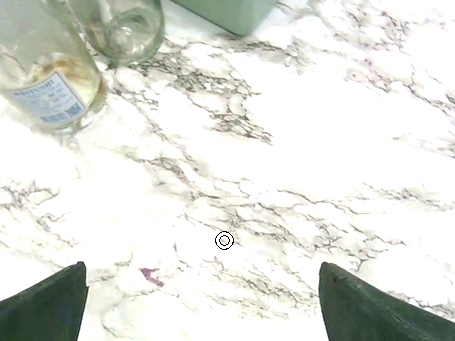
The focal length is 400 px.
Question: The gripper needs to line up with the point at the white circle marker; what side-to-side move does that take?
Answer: It's 1.3 cm to the right.

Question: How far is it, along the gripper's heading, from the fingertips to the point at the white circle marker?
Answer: Approximately 14.1 cm.

